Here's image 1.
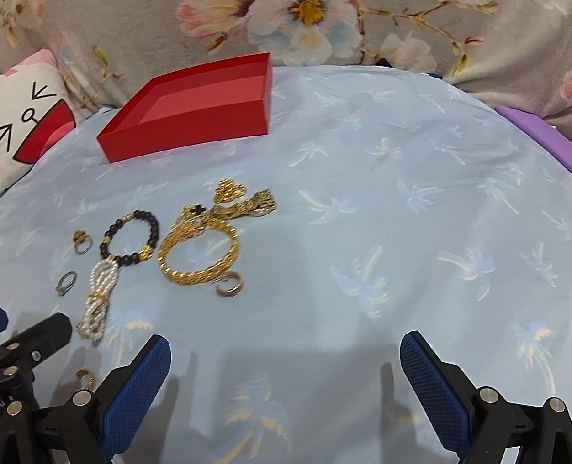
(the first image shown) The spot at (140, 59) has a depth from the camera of 50 centimetres.
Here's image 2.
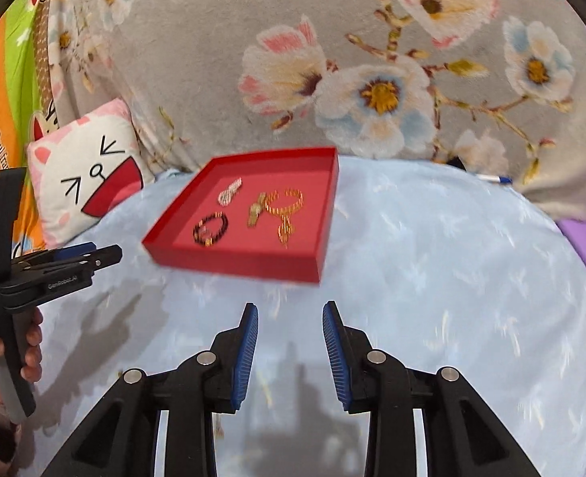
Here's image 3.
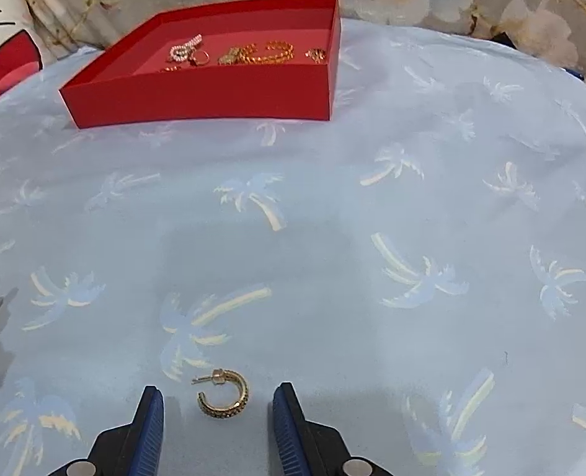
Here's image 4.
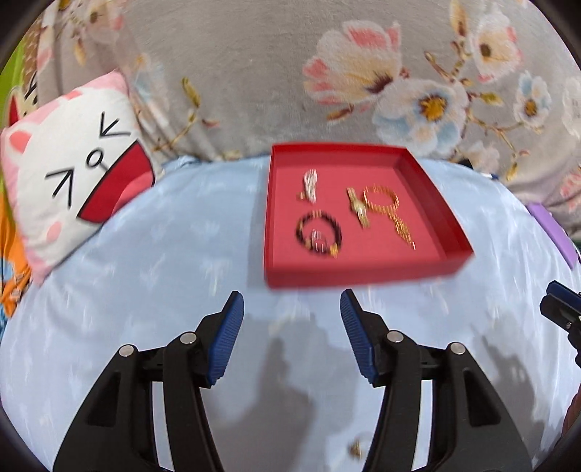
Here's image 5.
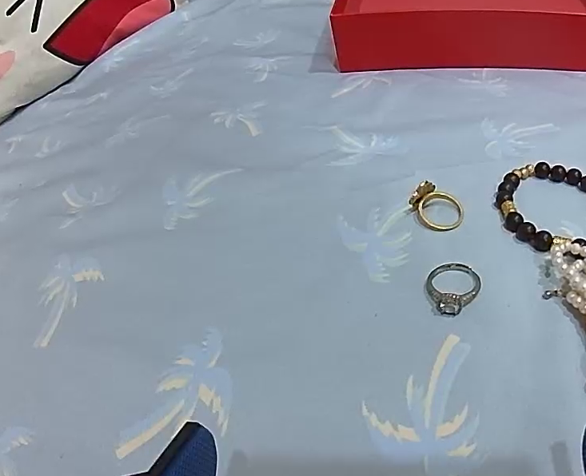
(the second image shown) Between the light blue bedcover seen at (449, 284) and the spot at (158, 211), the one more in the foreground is the light blue bedcover seen at (449, 284).
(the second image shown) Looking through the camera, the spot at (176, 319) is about 24 centimetres away.
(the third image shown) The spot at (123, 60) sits 38 centimetres from the camera.
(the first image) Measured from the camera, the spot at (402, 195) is 23 centimetres away.
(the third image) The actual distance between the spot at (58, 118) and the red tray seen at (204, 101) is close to 20 centimetres.
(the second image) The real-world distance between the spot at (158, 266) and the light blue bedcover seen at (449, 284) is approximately 38 centimetres.
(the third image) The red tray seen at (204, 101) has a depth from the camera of 29 centimetres.
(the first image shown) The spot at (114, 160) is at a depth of 35 centimetres.
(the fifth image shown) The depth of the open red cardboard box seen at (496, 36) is 30 centimetres.
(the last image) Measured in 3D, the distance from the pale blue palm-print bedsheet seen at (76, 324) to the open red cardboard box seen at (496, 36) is 31 centimetres.
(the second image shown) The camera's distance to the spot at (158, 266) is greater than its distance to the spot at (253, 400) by 15 centimetres.
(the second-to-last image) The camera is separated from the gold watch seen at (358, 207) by 30 centimetres.
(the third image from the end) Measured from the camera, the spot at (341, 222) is 19 centimetres away.
